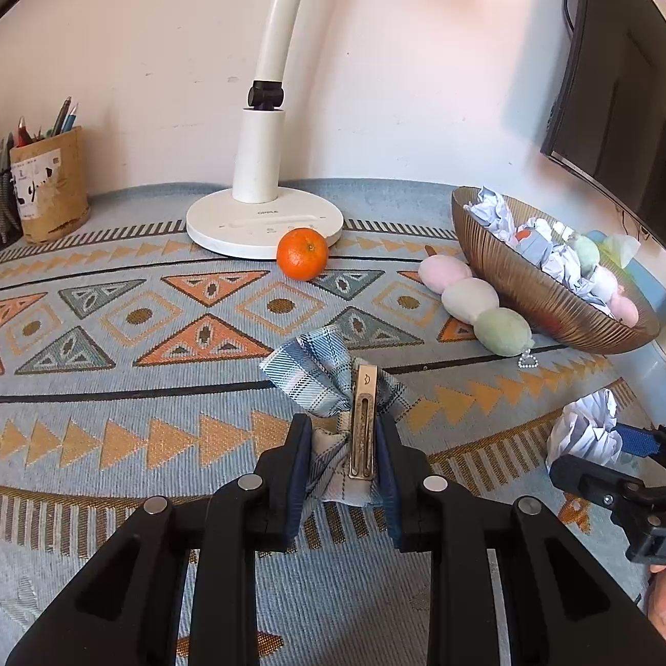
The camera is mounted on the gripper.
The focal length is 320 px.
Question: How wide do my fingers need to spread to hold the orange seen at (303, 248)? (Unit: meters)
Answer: about 0.037 meters

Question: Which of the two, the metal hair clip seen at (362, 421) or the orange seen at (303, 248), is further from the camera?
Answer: the orange

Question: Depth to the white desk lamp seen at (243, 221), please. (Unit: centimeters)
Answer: about 26.3 centimeters

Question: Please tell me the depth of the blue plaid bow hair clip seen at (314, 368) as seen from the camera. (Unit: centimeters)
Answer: about 13.3 centimeters

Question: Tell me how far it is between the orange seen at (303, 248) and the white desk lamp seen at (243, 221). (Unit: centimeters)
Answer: about 8.9 centimeters

